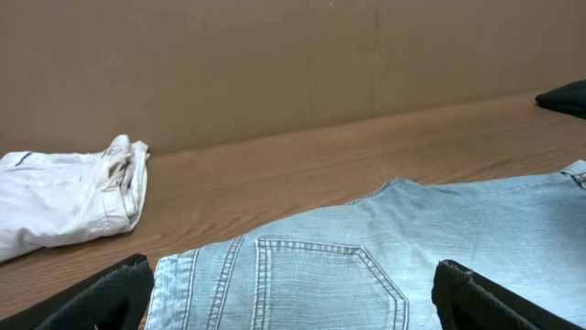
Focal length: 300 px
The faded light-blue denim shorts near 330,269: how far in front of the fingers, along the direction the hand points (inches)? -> 5.3 in
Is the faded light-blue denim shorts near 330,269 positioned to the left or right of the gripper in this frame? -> right
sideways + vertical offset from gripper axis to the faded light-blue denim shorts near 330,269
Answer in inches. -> right 1.4 in; down 5.3 in
